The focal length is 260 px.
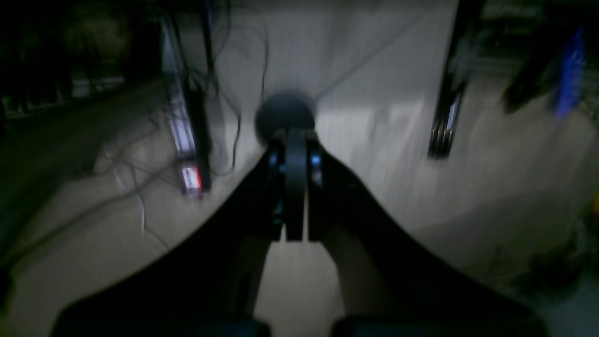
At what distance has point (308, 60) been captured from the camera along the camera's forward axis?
22.7cm

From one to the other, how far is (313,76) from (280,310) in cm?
29.2

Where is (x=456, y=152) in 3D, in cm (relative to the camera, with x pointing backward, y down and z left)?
(-27.0, -1.7, -16.5)

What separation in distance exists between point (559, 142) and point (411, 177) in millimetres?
167

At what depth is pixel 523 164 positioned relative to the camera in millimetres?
285

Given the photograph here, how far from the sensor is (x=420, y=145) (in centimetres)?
26.9

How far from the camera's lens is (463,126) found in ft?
0.848

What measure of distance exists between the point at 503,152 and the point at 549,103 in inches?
2.46

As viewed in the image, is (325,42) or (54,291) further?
(54,291)

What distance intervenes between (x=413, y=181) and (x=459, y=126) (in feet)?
0.237

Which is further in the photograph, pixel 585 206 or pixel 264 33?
pixel 585 206

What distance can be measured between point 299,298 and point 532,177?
315 mm

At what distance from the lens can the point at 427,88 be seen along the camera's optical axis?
9.68 inches

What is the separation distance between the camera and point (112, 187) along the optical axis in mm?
265

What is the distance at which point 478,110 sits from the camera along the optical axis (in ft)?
0.830

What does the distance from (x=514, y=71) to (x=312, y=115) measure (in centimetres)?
19.6

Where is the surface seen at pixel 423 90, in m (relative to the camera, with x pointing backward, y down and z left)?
(-0.247, -0.076, -0.119)

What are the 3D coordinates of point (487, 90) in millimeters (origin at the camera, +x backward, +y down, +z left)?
(-246, -76, -181)

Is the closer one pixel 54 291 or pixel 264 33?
pixel 264 33

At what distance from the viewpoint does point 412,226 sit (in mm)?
309

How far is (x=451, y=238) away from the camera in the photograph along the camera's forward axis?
321 millimetres
